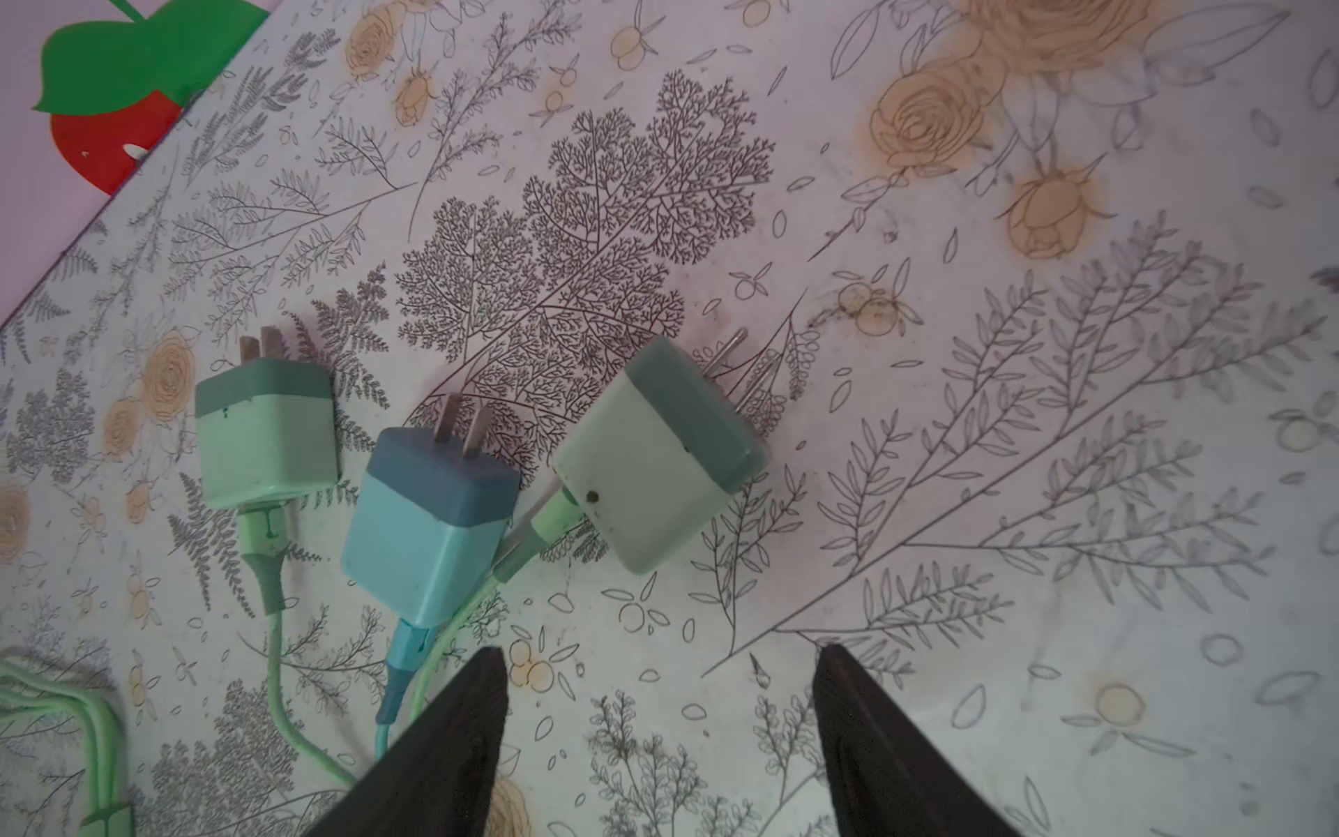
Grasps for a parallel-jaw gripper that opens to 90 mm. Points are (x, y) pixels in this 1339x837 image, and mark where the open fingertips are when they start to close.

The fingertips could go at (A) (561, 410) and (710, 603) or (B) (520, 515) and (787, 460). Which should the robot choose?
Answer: A

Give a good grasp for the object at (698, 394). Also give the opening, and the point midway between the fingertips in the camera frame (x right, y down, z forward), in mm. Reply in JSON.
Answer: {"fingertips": [[593, 390], [780, 518]], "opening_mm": 65, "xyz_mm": [5, 11, 134]}

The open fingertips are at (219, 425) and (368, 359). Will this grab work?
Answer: Yes

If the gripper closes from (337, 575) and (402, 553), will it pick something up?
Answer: No

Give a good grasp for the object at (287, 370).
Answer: [[309, 313], [315, 555]]

